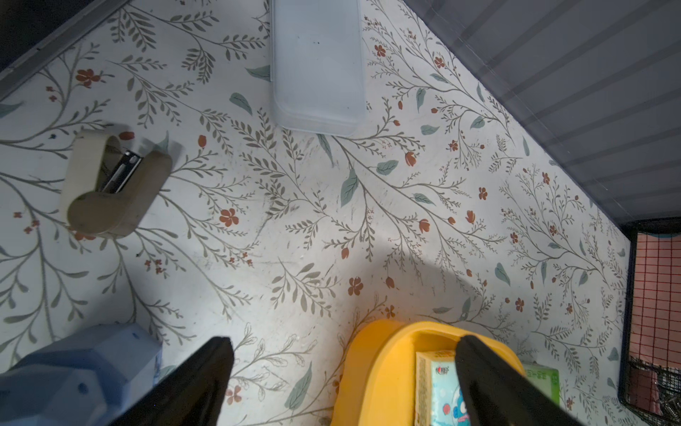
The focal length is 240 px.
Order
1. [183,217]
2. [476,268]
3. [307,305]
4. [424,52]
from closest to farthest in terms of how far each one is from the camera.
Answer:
1. [183,217]
2. [307,305]
3. [476,268]
4. [424,52]

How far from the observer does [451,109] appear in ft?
1.023

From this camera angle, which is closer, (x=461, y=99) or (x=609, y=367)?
(x=461, y=99)

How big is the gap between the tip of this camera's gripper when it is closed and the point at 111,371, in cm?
11.8

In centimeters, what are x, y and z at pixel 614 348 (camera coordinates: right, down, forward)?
(41.9, 19.3, 36.3)

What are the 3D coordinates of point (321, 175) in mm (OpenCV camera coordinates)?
(-17, -34, 230)

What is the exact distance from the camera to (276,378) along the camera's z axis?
19.0 cm

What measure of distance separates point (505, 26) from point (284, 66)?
30.5cm

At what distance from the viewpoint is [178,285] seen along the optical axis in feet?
0.577

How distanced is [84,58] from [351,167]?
0.724 ft

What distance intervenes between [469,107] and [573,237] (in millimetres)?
254

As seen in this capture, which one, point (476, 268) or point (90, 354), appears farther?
point (476, 268)

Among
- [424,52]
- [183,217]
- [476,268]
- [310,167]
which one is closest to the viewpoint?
[183,217]

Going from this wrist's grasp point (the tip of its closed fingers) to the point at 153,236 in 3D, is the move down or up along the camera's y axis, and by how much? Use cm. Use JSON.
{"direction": "up", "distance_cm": 3.4}

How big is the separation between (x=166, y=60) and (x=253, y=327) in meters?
0.215

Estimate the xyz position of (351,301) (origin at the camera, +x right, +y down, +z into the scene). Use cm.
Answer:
(1.1, 7.7, 22.2)

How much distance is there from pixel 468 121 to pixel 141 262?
14.82 inches

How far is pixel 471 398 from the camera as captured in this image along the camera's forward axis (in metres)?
0.082

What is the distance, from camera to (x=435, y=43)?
1.050ft

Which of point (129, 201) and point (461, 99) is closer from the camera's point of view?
point (129, 201)

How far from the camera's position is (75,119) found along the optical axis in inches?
6.66

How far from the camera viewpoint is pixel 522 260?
1.037 ft

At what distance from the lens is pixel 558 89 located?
0.336 metres

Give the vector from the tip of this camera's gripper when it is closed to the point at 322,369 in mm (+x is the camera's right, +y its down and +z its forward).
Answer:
(-14, 75, 108)

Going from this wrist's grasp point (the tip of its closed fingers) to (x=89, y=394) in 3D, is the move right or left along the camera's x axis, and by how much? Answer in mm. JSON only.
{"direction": "left", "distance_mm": 107}

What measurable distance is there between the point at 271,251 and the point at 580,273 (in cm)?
45.2

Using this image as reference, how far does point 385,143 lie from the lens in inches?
10.36
